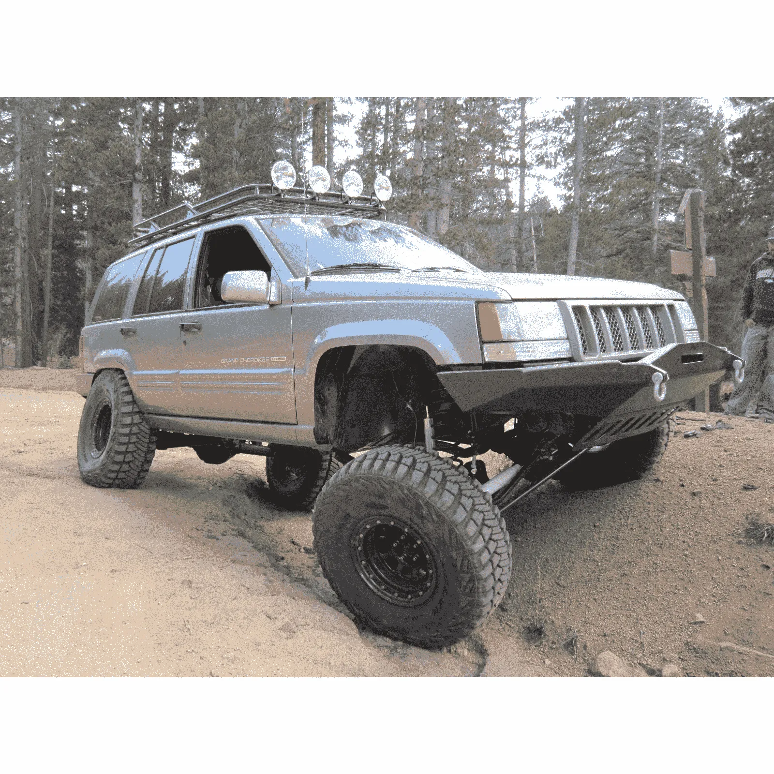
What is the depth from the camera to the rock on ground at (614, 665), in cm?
252.5
